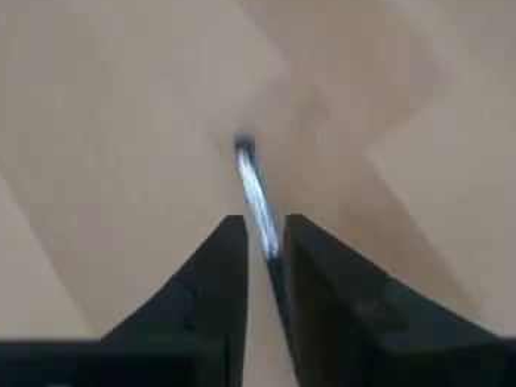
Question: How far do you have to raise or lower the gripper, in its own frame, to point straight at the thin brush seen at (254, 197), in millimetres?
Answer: down: 30 mm

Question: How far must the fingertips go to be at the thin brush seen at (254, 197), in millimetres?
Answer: roughly 95 mm

